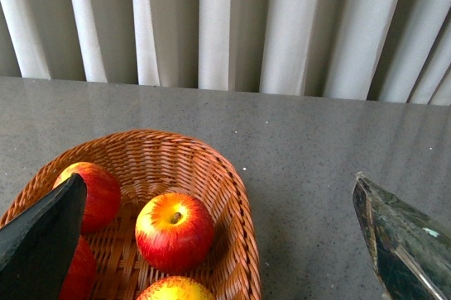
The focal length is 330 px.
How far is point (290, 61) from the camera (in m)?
0.63
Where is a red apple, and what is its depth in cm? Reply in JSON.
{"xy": [175, 229], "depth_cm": 28.7}
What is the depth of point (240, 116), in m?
0.60
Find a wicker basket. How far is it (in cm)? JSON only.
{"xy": [152, 163], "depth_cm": 43.5}
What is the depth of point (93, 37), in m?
0.66
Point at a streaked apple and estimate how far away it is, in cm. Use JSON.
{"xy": [175, 292], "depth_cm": 22.8}
